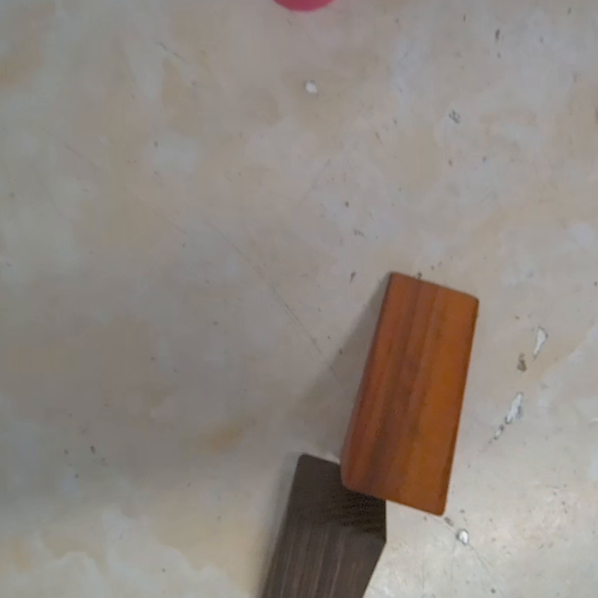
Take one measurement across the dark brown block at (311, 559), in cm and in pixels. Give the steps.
Real span ≈ 2.9 cm
Endpoints: (274, 549), (371, 577)
Span in the image = sqrt((371 - 274)^2 + (577 - 549)^2) = 101 px
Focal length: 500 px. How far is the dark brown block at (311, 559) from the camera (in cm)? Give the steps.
Depth = focal length * real span / span in the image = 500 * 2.9 / 101 = 14.4 cm
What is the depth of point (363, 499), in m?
0.147
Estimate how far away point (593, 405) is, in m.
0.158
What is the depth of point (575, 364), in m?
0.157
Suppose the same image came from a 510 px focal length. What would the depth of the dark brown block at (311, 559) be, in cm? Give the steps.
Depth = focal length * real span / span in the image = 510 * 2.9 / 101 = 14.6 cm
